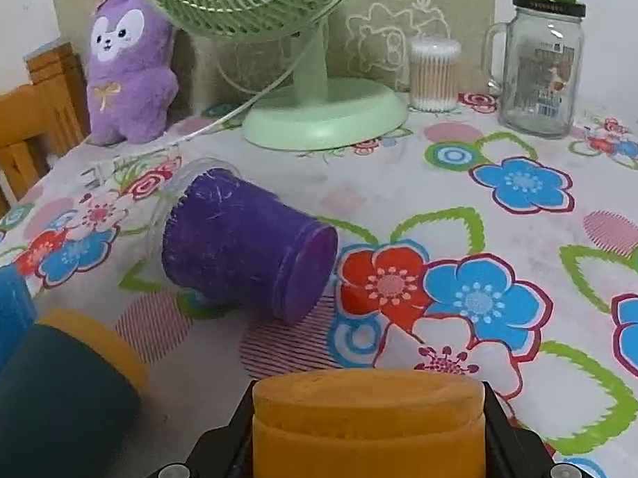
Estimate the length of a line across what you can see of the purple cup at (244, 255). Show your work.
Real size ~ 6.1 cm
Endpoints: (219, 302), (277, 197)
Size in the image = sqrt((277 - 219)**2 + (302 - 197)**2) = 120 px
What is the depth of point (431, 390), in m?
0.092
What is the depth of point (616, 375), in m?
0.184
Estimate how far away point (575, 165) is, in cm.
34.4
